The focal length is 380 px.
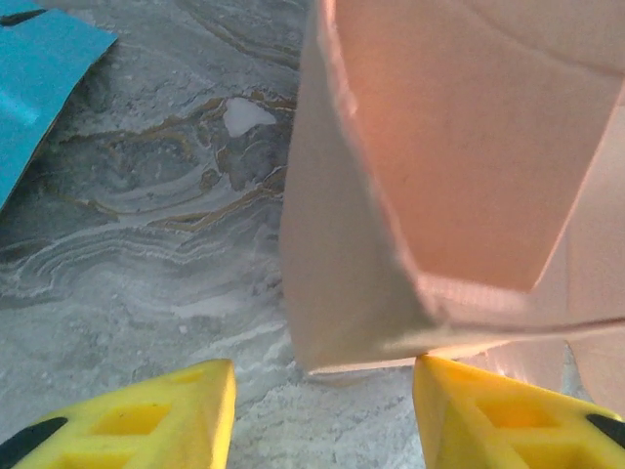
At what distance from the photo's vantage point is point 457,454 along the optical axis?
0.214 ft

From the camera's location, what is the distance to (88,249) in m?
0.128

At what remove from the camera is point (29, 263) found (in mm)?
122

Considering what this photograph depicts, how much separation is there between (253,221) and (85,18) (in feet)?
0.356

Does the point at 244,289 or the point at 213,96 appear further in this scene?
the point at 213,96

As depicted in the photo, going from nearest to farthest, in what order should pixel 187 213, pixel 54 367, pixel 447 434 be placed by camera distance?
pixel 447 434 → pixel 54 367 → pixel 187 213

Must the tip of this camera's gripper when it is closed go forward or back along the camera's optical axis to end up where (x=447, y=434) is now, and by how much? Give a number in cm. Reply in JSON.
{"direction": "back", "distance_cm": 2.3}

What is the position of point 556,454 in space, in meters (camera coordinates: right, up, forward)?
(0.036, -0.033, 0.058)

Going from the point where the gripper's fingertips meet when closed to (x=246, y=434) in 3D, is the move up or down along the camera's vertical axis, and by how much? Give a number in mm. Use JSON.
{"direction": "down", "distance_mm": 30}

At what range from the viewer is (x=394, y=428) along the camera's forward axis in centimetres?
14.0

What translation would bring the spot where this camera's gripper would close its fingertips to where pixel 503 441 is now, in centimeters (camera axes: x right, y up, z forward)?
(2.6, 0.5, -3.7)

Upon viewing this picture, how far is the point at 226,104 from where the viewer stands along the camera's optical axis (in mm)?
161

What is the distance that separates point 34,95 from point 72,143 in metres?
0.020

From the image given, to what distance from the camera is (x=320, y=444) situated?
0.429 ft

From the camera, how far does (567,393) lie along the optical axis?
0.165m

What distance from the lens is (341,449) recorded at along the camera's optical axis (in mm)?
132

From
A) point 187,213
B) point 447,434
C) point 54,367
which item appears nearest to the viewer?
point 447,434

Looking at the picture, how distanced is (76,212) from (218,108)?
0.067 m

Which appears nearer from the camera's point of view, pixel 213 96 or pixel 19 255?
pixel 19 255

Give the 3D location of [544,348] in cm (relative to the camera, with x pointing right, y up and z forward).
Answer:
(9.9, -4.9, 16.6)

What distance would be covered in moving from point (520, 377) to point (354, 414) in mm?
74

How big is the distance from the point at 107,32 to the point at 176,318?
11.9cm

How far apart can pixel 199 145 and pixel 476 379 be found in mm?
127

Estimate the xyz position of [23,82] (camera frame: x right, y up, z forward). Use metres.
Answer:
(-0.093, 0.048, 0.120)

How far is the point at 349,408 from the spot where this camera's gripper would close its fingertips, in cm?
5.3

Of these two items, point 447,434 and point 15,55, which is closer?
point 447,434

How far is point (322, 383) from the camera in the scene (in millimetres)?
137
